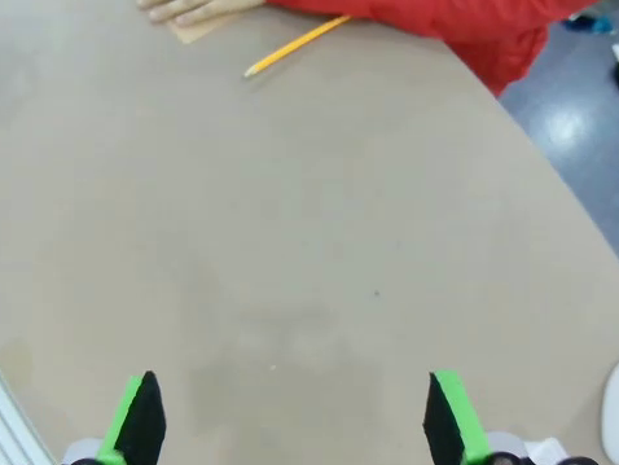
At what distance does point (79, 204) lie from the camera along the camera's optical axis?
427 mm

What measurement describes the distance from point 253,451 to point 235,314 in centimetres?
12.5

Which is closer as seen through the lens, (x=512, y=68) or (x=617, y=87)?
(x=512, y=68)

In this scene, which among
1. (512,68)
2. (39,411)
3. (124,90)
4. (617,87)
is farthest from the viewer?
(617,87)

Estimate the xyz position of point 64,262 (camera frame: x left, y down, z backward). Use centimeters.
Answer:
(23.7, 2.7, -41.1)

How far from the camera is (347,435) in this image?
1.288ft

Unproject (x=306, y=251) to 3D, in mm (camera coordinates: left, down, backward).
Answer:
(3, 18, -433)

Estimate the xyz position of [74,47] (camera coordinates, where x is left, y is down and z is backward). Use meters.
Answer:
(0.272, -0.219, -0.473)

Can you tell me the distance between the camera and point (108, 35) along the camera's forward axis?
0.479m

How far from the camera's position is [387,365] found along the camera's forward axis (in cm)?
41.1

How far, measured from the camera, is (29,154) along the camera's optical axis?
436 mm

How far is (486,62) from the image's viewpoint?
0.661 meters

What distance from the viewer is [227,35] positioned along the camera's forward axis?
0.487 metres

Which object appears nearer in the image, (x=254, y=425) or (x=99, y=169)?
(x=254, y=425)

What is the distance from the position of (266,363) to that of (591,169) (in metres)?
1.577

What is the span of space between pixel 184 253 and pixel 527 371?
0.353 metres

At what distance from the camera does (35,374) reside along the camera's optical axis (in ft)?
1.251

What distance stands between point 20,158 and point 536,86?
5.524ft

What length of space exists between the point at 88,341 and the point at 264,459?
0.636ft

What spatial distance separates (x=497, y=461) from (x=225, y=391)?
34.0 centimetres

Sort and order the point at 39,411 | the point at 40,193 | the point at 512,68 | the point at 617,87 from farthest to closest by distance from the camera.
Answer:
the point at 617,87 > the point at 512,68 > the point at 40,193 > the point at 39,411

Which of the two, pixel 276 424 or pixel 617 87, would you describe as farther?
pixel 617 87

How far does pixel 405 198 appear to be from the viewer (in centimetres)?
45.4
